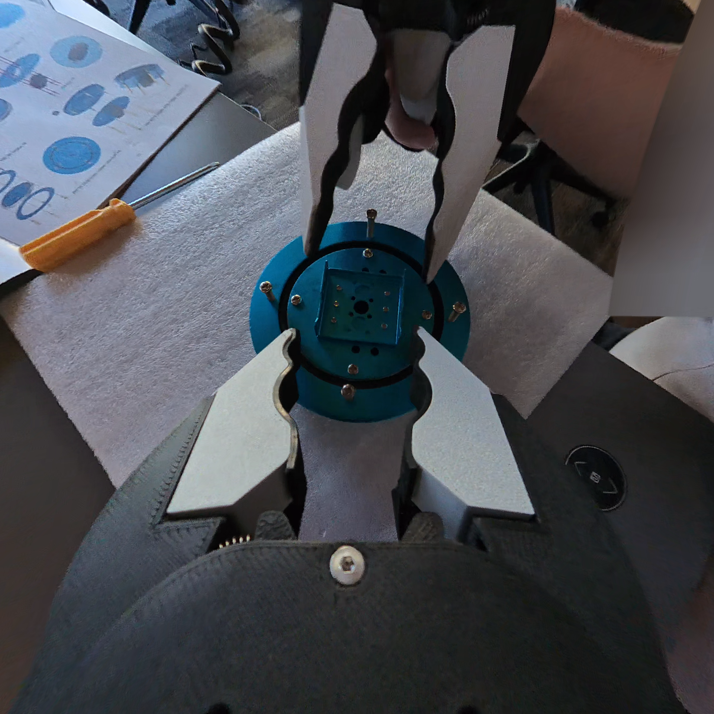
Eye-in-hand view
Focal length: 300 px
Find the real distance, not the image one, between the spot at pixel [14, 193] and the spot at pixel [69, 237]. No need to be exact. 0.08 m
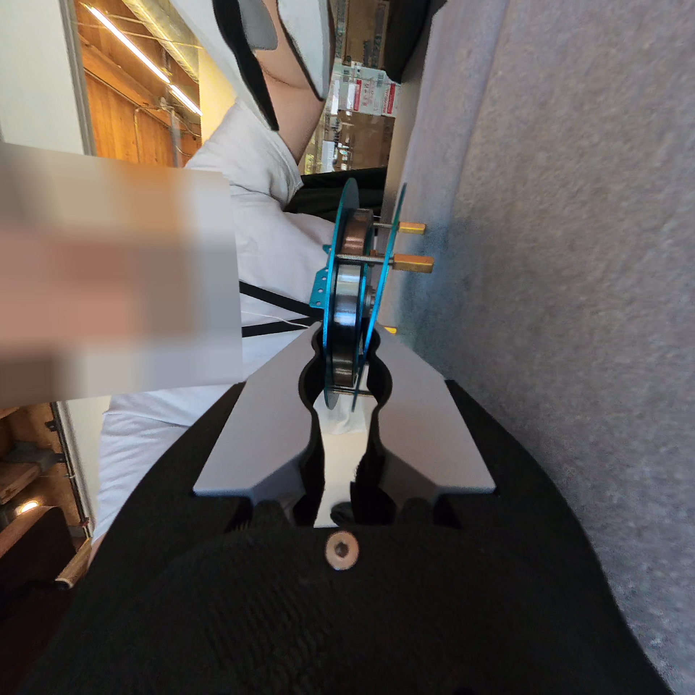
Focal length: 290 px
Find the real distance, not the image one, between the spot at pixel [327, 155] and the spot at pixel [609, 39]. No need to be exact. 2.44 m
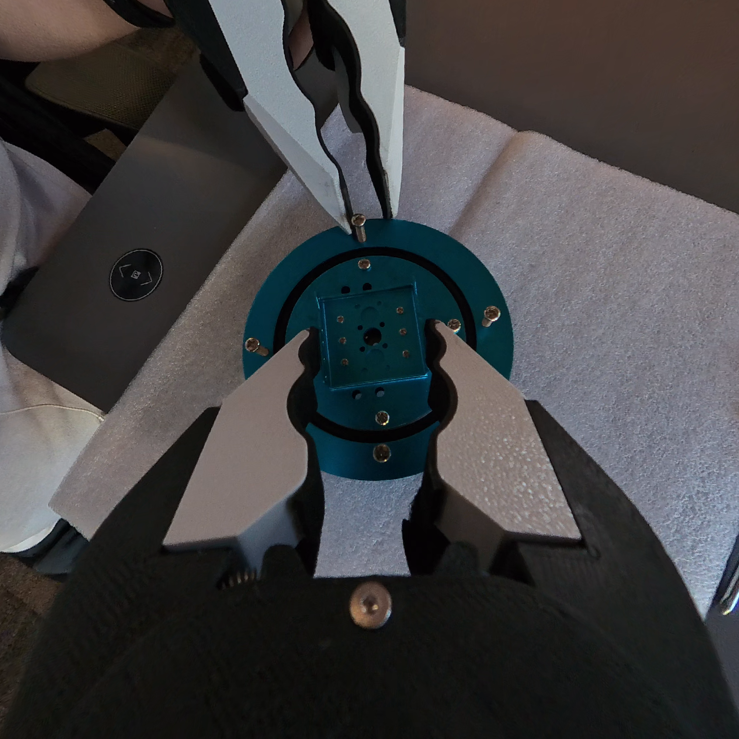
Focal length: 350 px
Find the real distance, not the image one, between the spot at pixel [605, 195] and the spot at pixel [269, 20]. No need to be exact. 0.18 m
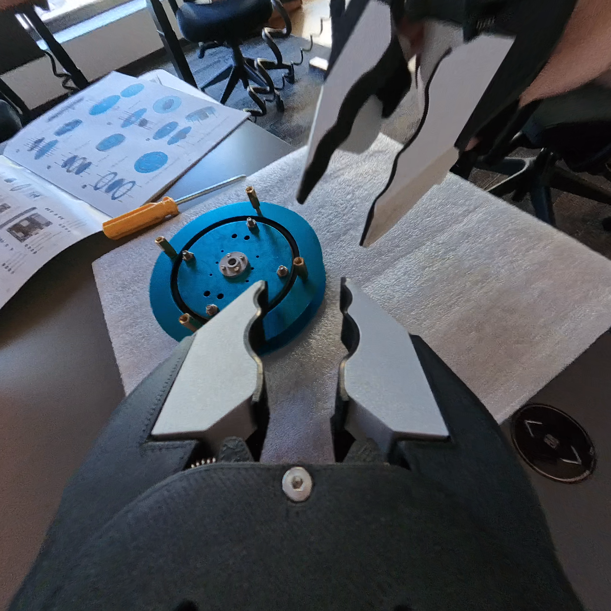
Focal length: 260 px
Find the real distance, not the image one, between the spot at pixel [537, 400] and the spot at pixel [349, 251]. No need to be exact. 0.14 m
